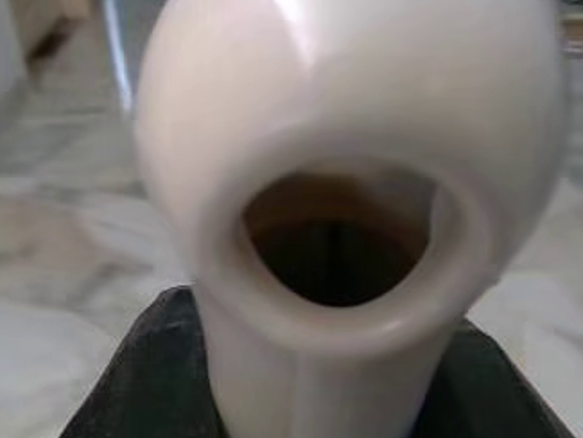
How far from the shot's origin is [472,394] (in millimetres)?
70

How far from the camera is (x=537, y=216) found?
0.062 m

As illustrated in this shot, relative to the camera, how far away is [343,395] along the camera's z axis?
2.40 inches

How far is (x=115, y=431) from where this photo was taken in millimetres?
63

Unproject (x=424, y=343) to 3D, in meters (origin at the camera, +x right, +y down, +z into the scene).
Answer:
(0.011, 0.010, 0.059)

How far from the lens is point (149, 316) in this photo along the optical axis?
83mm

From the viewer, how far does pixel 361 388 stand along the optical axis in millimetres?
61

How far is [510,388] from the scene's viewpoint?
0.231ft

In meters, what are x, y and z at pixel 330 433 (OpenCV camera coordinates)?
(0.003, 0.019, 0.064)

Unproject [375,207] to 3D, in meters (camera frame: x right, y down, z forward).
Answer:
(0.007, -0.001, 0.062)

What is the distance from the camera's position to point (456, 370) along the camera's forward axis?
73 millimetres

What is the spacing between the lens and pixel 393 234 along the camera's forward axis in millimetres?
63
